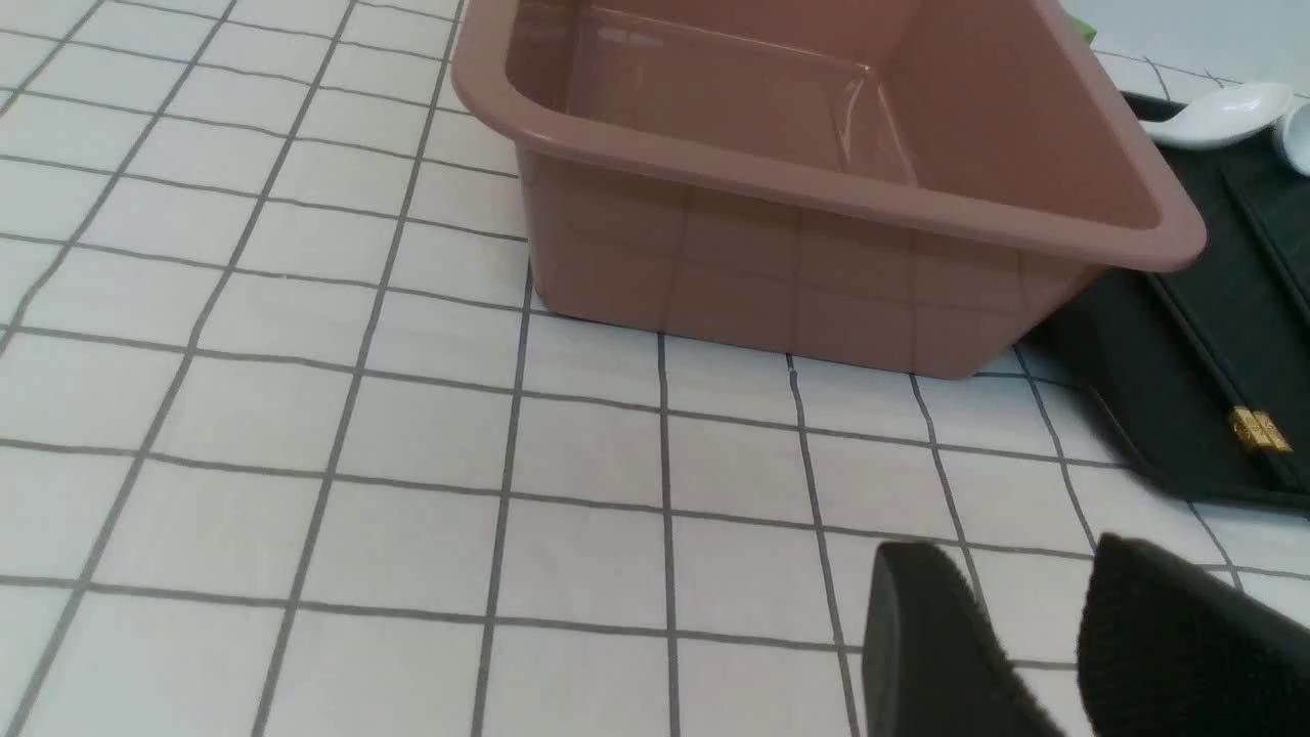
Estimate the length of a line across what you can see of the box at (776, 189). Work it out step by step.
Physical size ≈ 20.8 cm
Endpoints: (521, 189), (1183, 189)
Size in the image = 1183 - 521 = 662 px
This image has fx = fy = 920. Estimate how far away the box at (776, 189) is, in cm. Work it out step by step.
Distance from the camera = focal length × physical size / size in the image = 920 × 20.8 / 662 = 28.9 cm
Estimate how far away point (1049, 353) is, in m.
0.37
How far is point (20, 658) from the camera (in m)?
0.21
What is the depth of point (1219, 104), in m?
0.53
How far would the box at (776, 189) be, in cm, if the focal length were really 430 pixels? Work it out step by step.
Distance from the camera = focal length × physical size / size in the image = 430 × 20.8 / 662 = 13.5 cm
